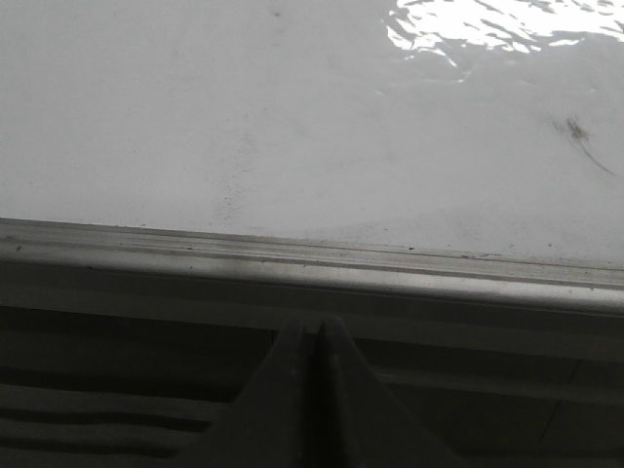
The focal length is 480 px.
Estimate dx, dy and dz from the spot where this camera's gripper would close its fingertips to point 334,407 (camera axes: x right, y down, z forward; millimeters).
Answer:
(4, -2, -38)

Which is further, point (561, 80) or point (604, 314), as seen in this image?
point (561, 80)

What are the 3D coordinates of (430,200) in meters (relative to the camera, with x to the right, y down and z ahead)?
(0.052, -0.006, 0.213)

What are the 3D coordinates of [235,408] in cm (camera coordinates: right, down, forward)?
(-1.2, 3.0, 7.5)

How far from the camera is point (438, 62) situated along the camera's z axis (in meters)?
0.220

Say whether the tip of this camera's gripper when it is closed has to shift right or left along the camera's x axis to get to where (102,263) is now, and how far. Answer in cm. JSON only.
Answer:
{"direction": "left", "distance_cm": 8.9}

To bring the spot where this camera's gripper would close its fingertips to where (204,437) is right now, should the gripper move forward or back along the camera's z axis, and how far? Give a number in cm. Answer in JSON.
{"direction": "back", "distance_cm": 5.0}

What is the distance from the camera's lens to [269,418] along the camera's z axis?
7.1 centimetres

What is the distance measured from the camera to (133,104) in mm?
229

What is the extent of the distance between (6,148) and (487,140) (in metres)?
0.224

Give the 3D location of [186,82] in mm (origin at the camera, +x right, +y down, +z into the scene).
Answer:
(-59, -62, 228)

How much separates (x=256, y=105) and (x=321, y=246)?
0.072 metres

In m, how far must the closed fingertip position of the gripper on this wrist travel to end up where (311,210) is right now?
0.106

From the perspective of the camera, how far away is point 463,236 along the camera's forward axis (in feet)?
0.689

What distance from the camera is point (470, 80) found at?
21.8 centimetres

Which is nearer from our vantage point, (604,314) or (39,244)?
(604,314)

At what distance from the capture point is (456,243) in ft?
0.689

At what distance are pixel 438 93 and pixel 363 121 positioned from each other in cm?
3.6

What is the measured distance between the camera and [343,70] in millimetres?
223

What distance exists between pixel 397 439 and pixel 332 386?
0.059ft

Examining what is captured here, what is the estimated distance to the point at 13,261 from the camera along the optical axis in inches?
8.22

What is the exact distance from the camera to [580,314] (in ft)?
0.639

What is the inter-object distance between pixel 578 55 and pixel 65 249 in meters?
0.241

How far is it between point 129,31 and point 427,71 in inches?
5.63
